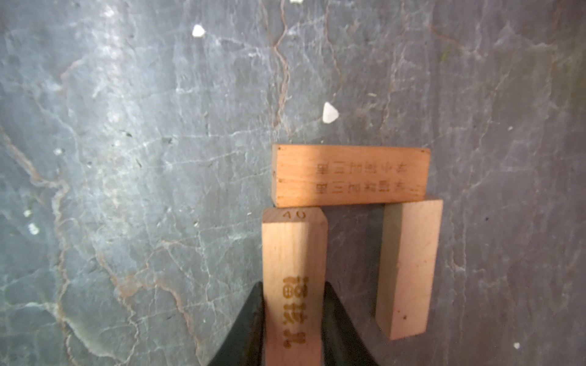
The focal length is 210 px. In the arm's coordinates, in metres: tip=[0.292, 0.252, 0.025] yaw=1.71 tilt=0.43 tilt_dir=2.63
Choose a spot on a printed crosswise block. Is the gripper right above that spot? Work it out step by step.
Printed crosswise block: at (349, 174)
Spot straight below the gripper: (291, 296)
Gap right in the picture ≈ 0.027 m
Gap up in the picture ≈ 0.053 m
Picture right, in the arm's axes = (cos(yaw), sin(yaw)) = (cos(1.71), sin(1.71)) = (-0.139, 0.990)
Picture up, in the arm's axes = (-sin(yaw), cos(yaw)) = (-0.990, -0.139)
Move = gap right · picture right + gap up · picture up = 0.027 · (-0.139, 0.990) + 0.053 · (-0.990, -0.139) = (-0.056, 0.019) m
Goal = tip + move = (0.292, 0.252) + (-0.056, 0.019) = (0.236, 0.271) m
Length of the move = √((-0.056)² + 0.019²) = 0.059 m
Lined up (within 0.02 m)? 0.059 ≥ 0.02, so no
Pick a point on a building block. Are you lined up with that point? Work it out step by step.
Building block: at (293, 250)
Spot straight below the gripper: (291, 296)
Gap right in the picture ≈ -0.003 m
Gap up in the picture ≈ 0.028 m
Picture right, in the arm's axes = (cos(yaw), sin(yaw)) = (cos(1.71), sin(1.71)) = (-0.139, 0.990)
Picture up, in the arm's axes = (-sin(yaw), cos(yaw)) = (-0.990, -0.139)
Move = gap right · picture right + gap up · picture up = -0.003 · (-0.139, 0.990) + 0.028 · (-0.990, -0.139) = (-0.027, -0.007) m
Goal = tip + move = (0.292, 0.252) + (-0.027, -0.007) = (0.265, 0.245) m
Length of the move = √((-0.027)² + (-0.007)²) = 0.028 m
Lined up (within 0.02 m)? 0.028 ≥ 0.02, so no
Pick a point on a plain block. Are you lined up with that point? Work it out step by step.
Plain block: at (406, 269)
Spot straight below the gripper: (291, 296)
Gap right in the picture ≈ 0.063 m
Gap up in the picture ≈ 0.005 m
Picture right, in the arm's axes = (cos(yaw), sin(yaw)) = (cos(1.71), sin(1.71)) = (-0.139, 0.990)
Picture up, in the arm's axes = (-sin(yaw), cos(yaw)) = (-0.990, -0.139)
Move = gap right · picture right + gap up · picture up = 0.063 · (-0.139, 0.990) + 0.005 · (-0.990, -0.139) = (-0.014, 0.062) m
Goal = tip + move = (0.292, 0.252) + (-0.014, 0.062) = (0.278, 0.314) m
Length of the move = √((-0.014)² + 0.062²) = 0.064 m
Lined up (within 0.02 m)? 0.064 ≥ 0.02, so no
